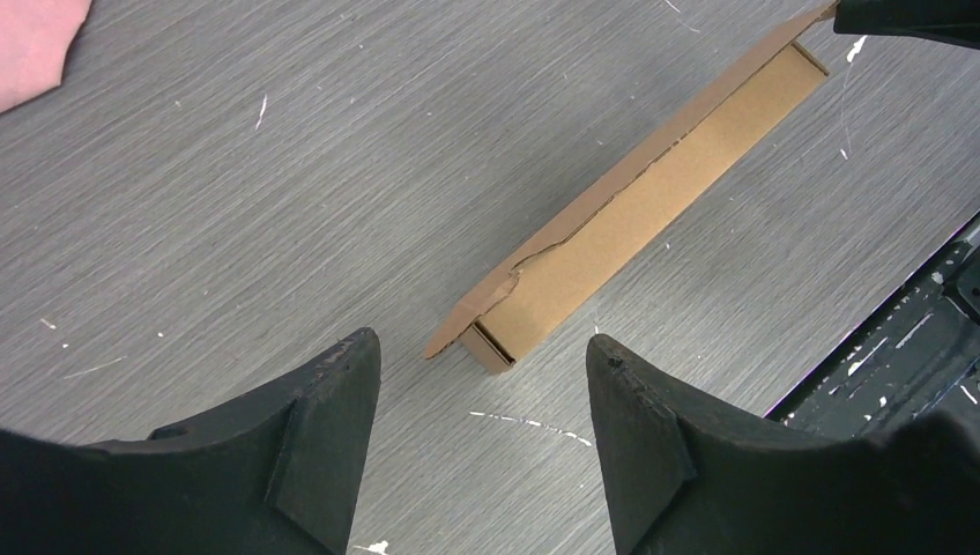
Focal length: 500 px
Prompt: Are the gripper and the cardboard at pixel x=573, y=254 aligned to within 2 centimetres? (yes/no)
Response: No

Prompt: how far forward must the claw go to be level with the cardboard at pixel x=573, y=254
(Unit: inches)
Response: 2.1 inches more.

